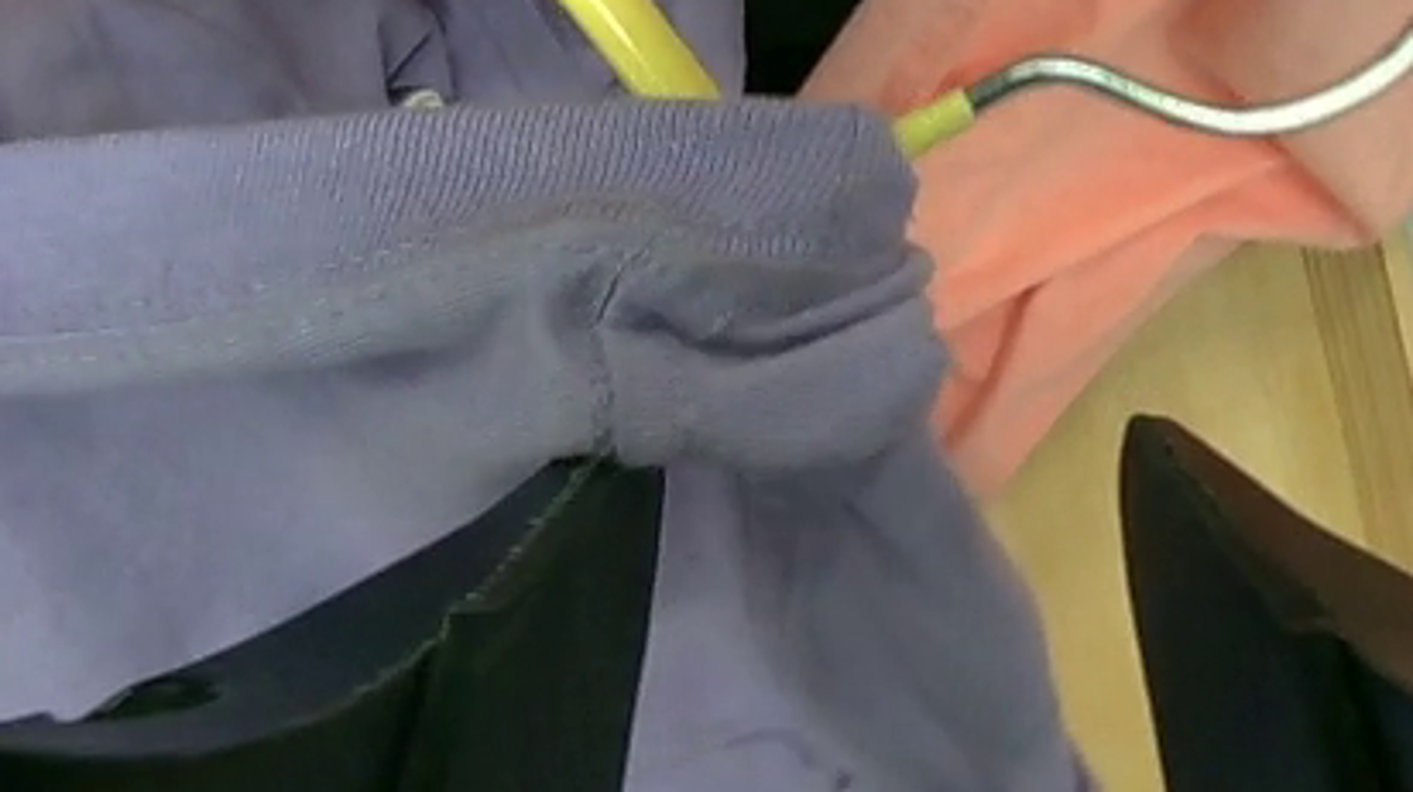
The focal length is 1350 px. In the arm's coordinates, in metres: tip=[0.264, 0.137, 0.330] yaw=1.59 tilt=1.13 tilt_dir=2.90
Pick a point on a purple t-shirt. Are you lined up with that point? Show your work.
Purple t-shirt: at (207, 327)
Where the gripper would land, going straight down: (889, 446)
Offset right in the image ~ -0.069 m
Offset up in the image ~ 0.011 m
Image right, in the arm's axes = (cos(yaw), sin(yaw)) = (cos(1.59), sin(1.59)) = (-0.019, 1.000)
Image up, in the arm's axes = (-sin(yaw), cos(yaw)) = (-1.000, -0.019)
Move = offset right * image right + offset up * image up = -0.069 * (-0.019, 1.000) + 0.011 * (-1.000, -0.019) = (-0.010, -0.069) m
Target = tip + move = (0.264, 0.137) + (-0.010, -0.069) = (0.254, 0.068) m
Distance to move = sqrt((-0.010)**2 + (-0.069)**2) = 0.070 m
Lined up (within 0.02 m)? 0.070 >= 0.02, so no
